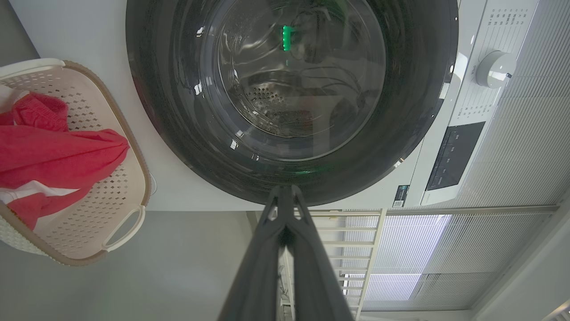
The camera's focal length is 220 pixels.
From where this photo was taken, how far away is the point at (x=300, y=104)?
Approximately 399 mm.

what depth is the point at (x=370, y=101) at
Approximately 359 mm.

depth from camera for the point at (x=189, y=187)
Approximately 492 mm.

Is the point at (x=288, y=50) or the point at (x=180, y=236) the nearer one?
The point at (x=288, y=50).

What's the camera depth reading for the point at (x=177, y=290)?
Approximately 769 mm.

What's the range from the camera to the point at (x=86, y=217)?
Approximately 396 mm.

